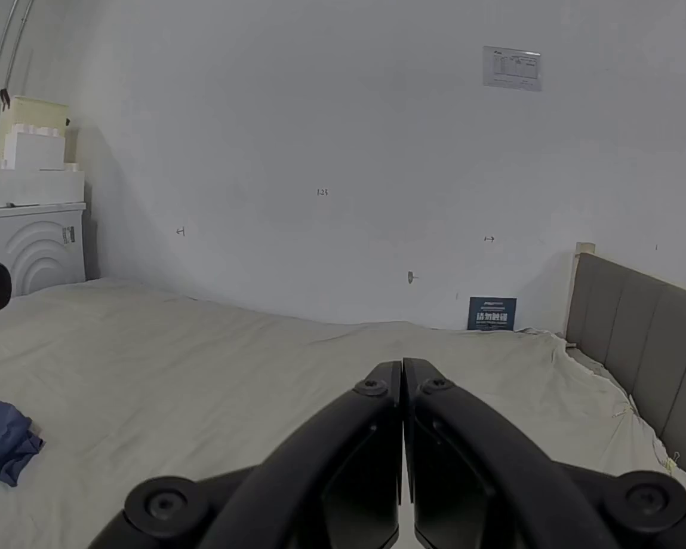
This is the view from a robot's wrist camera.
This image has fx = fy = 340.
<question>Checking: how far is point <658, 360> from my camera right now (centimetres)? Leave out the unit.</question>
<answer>47.9</answer>
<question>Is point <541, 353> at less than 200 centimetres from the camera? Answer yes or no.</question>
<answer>Yes.</answer>
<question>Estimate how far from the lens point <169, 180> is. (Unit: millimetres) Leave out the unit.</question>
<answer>1350</answer>
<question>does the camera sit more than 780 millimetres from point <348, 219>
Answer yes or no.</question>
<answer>Yes.</answer>
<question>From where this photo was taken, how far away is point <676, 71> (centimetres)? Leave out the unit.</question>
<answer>73.6</answer>
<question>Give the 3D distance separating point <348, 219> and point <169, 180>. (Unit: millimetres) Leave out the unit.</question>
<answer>833</answer>
